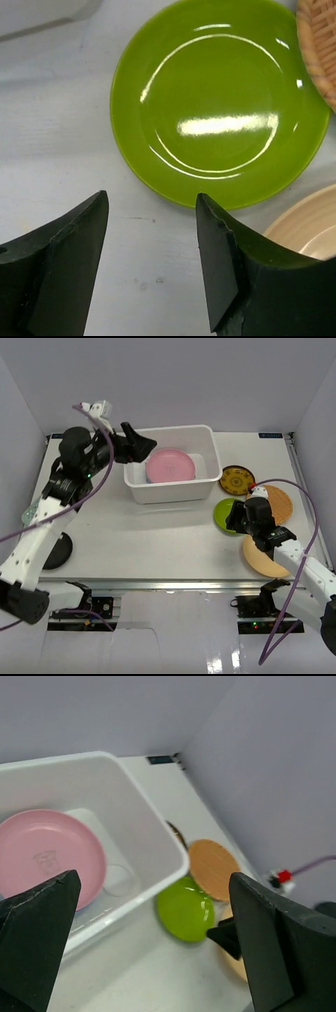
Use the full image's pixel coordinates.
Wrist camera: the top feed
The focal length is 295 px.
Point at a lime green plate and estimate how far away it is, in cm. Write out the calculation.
Pixel: (220, 95)
Edge pixels: (176, 2), (253, 203)
Span in the image = sqrt((253 - 176)^2 + (203 - 2)^2) = 215 px
Actual span: about 15.0 cm
Depth = focal length * actual span / span in the image = 295 * 15.0 / 215 = 20.6 cm
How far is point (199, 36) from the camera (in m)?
0.21
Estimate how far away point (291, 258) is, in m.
0.07
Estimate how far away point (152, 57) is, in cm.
22.1
